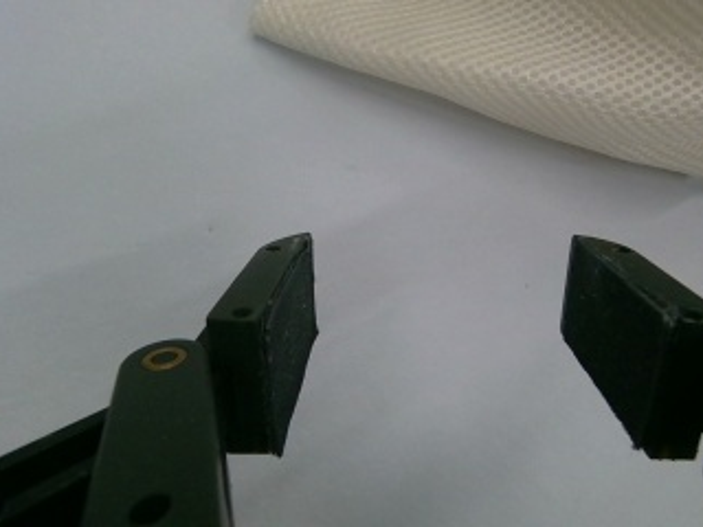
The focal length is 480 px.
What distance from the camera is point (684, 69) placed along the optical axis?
165 millimetres

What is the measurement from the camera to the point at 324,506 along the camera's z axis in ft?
0.470

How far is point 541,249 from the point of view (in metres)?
0.188

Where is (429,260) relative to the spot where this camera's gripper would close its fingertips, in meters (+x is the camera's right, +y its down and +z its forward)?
(0.010, -0.003, 0.068)

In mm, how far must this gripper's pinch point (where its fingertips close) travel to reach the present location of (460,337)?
67

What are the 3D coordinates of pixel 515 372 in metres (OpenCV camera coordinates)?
(0.059, 0.039, 0.168)

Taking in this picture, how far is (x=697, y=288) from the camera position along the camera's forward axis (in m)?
0.195

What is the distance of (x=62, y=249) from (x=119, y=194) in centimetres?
2.5

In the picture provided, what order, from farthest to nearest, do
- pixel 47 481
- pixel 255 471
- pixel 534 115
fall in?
pixel 534 115, pixel 255 471, pixel 47 481

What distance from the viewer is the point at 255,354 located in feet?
0.240

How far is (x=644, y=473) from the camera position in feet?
0.531

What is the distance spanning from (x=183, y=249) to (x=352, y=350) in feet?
0.216

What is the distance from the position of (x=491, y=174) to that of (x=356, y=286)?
0.255 ft

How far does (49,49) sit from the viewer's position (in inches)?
7.21

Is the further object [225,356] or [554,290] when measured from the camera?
[554,290]

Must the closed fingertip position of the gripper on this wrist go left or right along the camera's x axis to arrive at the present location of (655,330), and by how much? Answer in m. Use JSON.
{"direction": "right", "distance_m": 0.029}

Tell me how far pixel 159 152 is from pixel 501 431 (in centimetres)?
15.5

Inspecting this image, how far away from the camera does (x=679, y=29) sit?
16.0 centimetres

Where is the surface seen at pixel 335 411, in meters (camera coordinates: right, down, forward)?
(-0.005, 0.047, 0.153)

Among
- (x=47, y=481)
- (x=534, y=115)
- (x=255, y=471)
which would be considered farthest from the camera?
(x=534, y=115)

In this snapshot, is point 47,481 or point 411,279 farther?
point 411,279

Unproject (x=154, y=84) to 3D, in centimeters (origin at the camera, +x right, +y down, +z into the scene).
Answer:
(-7.3, -6.7, 18.6)

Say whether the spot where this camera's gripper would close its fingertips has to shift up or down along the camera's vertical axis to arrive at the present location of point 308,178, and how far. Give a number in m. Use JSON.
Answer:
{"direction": "up", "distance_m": 0.034}

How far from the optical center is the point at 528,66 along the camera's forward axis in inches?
6.94

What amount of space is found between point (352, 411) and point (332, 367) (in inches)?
0.61

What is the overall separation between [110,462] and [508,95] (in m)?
0.176
